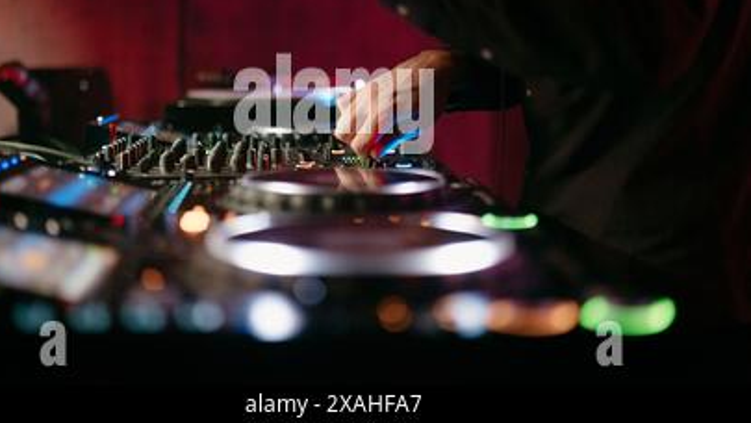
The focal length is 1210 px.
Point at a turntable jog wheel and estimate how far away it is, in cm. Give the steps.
Pixel: (358, 245)
Endpoints: (206, 242), (510, 245)
Size in the image = sqrt((510 - 206)^2 + (245 - 242)^2) = 304 px
Real size: about 20.3 cm
Distance from the camera = focal length * real size / size in the image = 1210 * 20.3 / 304 = 80.8 cm
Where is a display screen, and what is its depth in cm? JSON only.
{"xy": [25, 262], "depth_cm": 75.9}
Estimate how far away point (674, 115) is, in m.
1.125
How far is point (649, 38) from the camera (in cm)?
89.2
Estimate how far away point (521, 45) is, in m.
0.913
